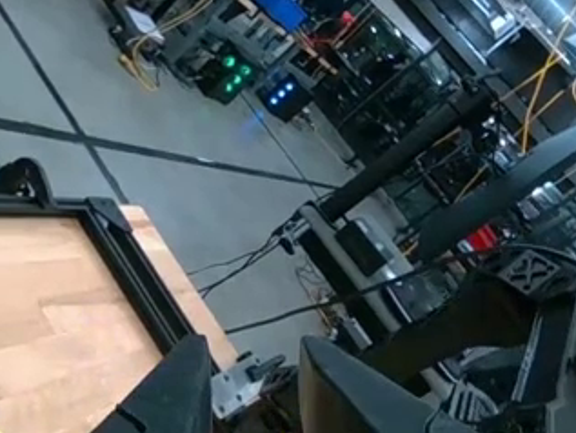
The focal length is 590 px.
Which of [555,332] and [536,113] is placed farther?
[536,113]

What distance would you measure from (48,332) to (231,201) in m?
3.383

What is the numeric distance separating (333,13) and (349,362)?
504.0cm

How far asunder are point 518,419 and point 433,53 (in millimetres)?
4858

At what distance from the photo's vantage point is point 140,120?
362.6 centimetres

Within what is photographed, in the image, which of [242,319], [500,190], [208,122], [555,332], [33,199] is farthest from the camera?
[208,122]

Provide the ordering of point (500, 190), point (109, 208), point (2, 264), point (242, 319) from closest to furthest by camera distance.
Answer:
point (2, 264) → point (109, 208) → point (500, 190) → point (242, 319)

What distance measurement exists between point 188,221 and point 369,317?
7.239 feet

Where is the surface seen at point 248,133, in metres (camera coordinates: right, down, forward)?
(-0.366, -0.720, 5.218)

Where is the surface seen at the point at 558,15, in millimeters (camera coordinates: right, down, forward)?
(1911, -1430, 4608)

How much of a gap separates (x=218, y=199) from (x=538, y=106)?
8.596ft

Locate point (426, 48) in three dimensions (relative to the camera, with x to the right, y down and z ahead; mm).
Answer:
(1062, -1317, 4918)

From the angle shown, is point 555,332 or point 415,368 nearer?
point 555,332

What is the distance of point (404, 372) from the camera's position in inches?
24.61

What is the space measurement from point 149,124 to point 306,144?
197.7 centimetres

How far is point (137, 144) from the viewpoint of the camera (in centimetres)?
334.7

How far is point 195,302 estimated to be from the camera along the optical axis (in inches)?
34.40

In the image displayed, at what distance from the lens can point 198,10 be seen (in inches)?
179.08

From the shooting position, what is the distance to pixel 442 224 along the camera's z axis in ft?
3.954

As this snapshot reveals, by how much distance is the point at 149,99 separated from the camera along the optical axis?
3992 mm

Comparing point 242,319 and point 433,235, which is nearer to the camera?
point 433,235

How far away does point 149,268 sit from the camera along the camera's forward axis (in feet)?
2.639

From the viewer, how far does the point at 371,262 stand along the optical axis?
120.3 centimetres
